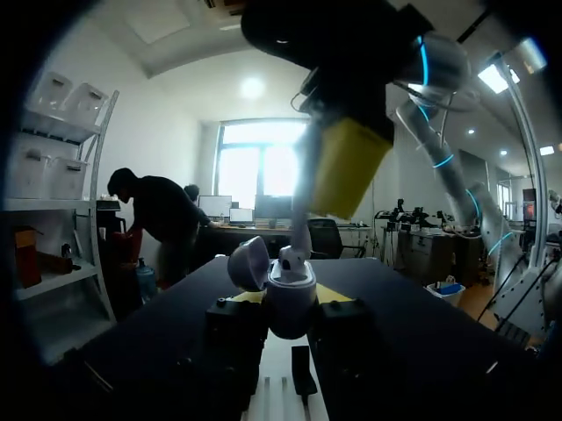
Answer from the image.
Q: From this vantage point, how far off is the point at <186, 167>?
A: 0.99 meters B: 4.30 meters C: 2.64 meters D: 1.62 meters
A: C: 2.64 meters
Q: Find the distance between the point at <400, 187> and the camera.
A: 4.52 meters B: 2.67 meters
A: B: 2.67 meters
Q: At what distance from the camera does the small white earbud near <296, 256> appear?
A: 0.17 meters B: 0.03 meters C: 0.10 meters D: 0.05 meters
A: C: 0.10 meters
